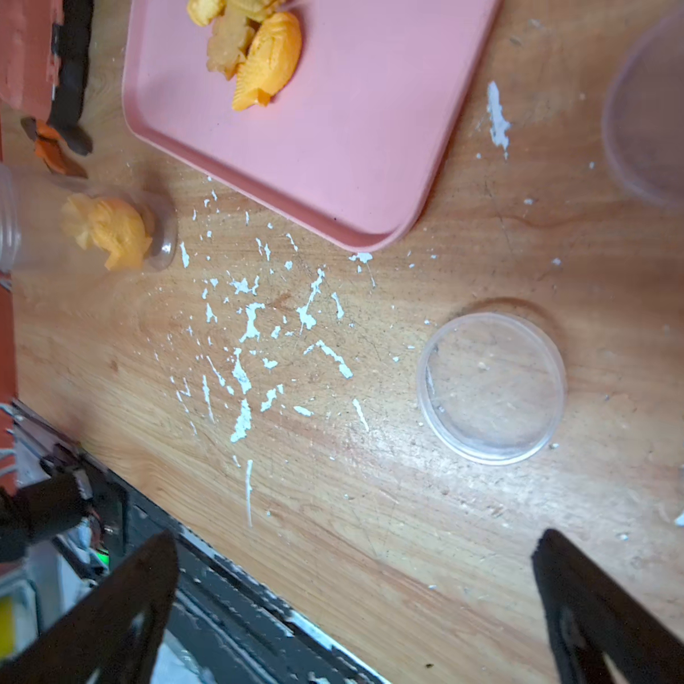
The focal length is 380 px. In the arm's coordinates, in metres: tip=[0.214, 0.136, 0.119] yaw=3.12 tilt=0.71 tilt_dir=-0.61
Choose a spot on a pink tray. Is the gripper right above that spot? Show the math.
Pink tray: at (336, 155)
Where the gripper would land: (489, 431)
Error right in the image ≈ -0.091 m
Error up in the image ≈ 0.134 m
Image right, in the arm's axes = (cos(yaw), sin(yaw)) = (cos(3.12), sin(3.12)) = (-1.000, 0.022)
Image up, in the arm's axes = (-sin(yaw), cos(yaw)) = (-0.022, -1.000)
Move = error right * image right + error up * image up = -0.091 * (-1.000, 0.022) + 0.134 * (-0.022, -1.000) = (0.088, -0.136) m
New position = tip + move = (0.214, 0.136) + (0.088, -0.136) = (0.302, 0.000) m
Distance to move = sqrt(0.088^2 + (-0.136)^2) = 0.162 m
Lined up (within 0.02 m)? 0.162 >= 0.02, so no
